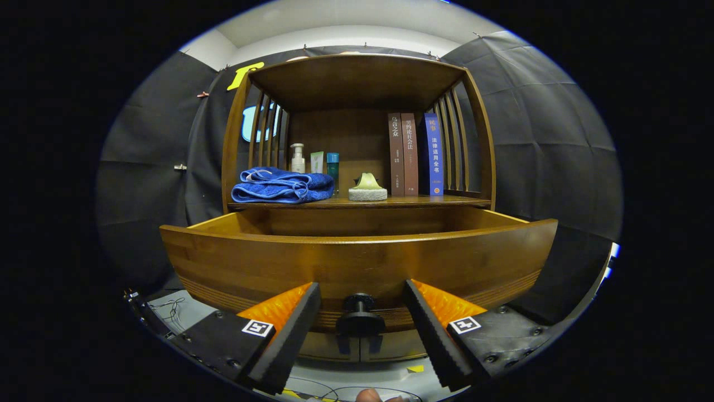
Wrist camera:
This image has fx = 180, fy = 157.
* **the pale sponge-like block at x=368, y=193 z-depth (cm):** 32
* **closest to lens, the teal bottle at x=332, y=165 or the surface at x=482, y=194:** surface at x=482, y=194
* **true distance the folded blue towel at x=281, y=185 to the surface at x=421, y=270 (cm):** 27
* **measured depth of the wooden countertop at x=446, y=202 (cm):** 29
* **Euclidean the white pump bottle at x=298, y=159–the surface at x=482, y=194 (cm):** 50
